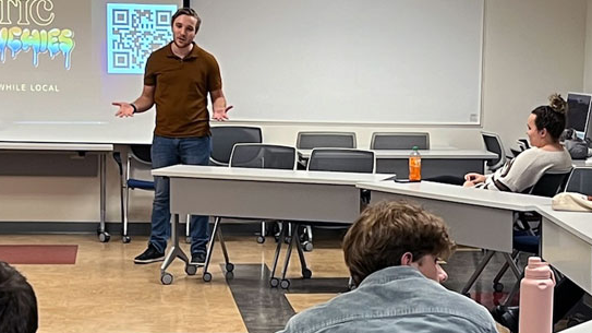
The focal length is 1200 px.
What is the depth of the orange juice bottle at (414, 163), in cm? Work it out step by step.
Endpoints: (415, 148), (414, 182)
True size ≈ 20.3 cm
Size in the image = √((415 - 414)² + (182 - 148)²) = 34 px
Distance from the camera = focal length · true size / size in the image = 1200 · 20.3 / 34 = 716.5 cm
